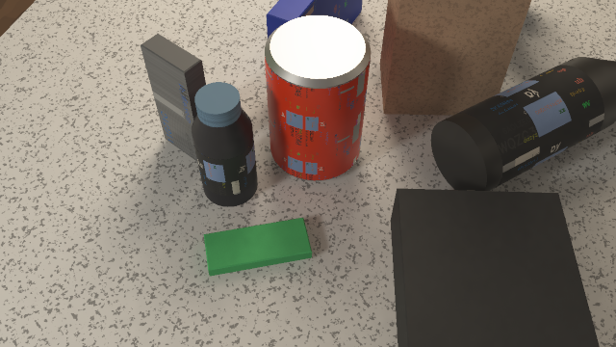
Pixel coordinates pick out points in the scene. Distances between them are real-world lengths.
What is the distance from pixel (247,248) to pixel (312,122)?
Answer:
10.1 cm
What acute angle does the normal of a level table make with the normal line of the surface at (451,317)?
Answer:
0°
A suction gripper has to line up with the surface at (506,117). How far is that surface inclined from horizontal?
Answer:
7°
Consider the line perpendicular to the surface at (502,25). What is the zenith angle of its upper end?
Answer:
90°
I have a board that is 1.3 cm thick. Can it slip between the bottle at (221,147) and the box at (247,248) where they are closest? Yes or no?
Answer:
yes
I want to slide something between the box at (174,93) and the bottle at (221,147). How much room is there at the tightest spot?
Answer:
0.8 cm
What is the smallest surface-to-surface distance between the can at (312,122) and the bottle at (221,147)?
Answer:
1.9 cm
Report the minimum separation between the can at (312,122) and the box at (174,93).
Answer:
4.3 cm
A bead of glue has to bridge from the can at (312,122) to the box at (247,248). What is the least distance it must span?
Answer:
3.8 cm
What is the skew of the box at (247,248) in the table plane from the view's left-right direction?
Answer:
12°
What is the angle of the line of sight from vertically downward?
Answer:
38°
